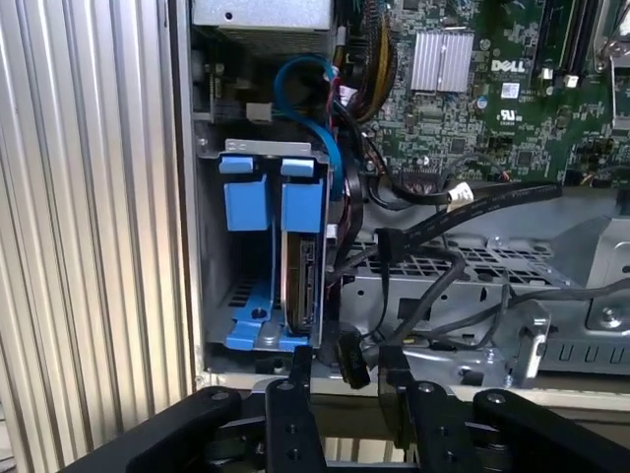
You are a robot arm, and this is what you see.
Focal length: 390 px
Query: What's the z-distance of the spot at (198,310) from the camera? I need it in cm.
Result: 21.7 centimeters
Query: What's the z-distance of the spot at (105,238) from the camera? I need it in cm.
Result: 38.1 centimeters
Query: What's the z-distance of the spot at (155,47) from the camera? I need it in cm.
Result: 33.2 centimeters
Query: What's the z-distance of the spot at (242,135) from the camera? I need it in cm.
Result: 24.5 centimeters
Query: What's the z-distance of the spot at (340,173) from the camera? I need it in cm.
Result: 24.4 centimeters
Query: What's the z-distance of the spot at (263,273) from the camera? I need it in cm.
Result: 33.7 centimeters
